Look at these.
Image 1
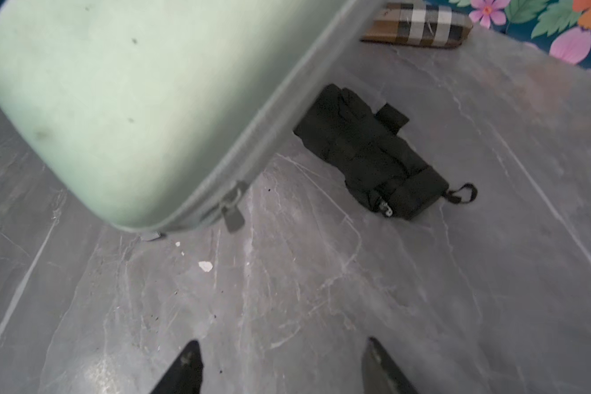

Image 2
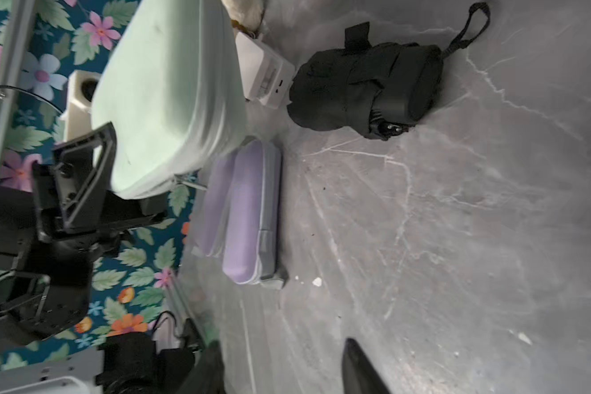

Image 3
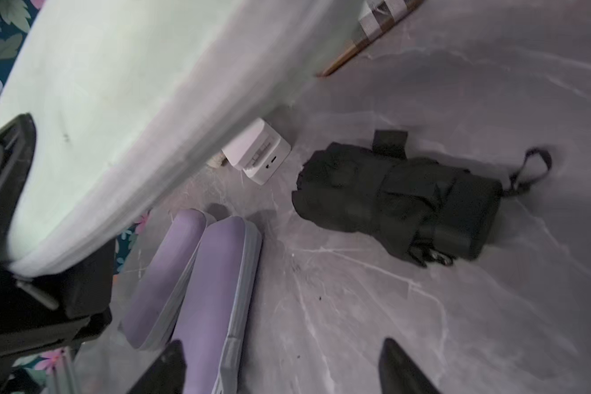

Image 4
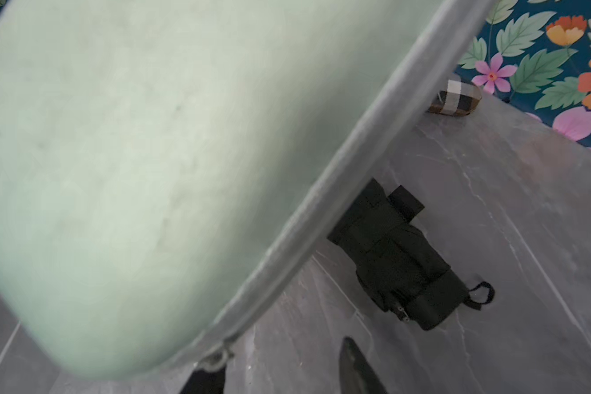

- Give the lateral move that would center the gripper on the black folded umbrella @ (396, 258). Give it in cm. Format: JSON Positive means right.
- {"right_cm": 10.2}
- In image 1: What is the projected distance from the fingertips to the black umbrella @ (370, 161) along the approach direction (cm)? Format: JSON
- {"answer_cm": 19.0}
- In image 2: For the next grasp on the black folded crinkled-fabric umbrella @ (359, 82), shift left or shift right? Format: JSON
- {"answer": "right"}
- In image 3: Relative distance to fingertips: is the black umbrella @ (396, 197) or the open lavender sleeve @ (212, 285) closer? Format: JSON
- {"answer": "black umbrella"}
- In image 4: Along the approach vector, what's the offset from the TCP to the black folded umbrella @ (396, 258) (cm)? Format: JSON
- {"answer_cm": 13.8}
